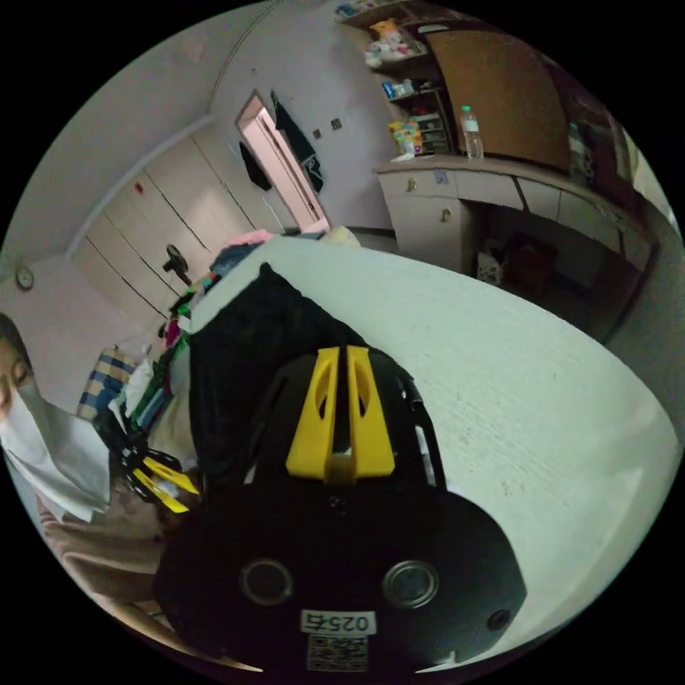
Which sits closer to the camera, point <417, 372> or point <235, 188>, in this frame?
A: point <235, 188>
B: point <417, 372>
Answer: B: point <417, 372>
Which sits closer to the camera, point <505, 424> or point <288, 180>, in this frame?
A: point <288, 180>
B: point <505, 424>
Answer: B: point <505, 424>
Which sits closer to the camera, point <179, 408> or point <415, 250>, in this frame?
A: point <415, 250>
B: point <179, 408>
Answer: B: point <179, 408>
